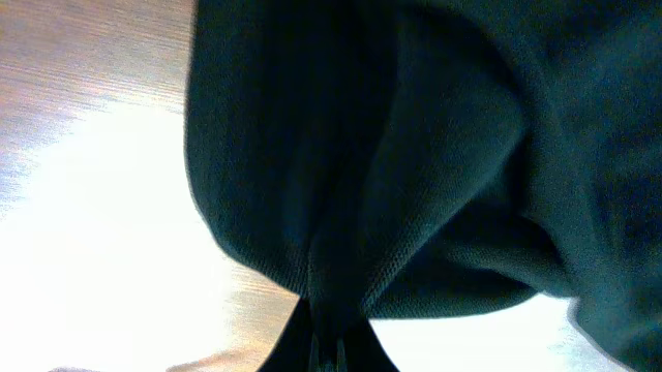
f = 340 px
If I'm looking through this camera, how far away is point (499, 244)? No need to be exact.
17 centimetres
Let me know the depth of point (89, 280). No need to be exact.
22 centimetres
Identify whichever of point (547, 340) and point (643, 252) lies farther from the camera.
point (547, 340)
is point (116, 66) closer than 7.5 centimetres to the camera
no
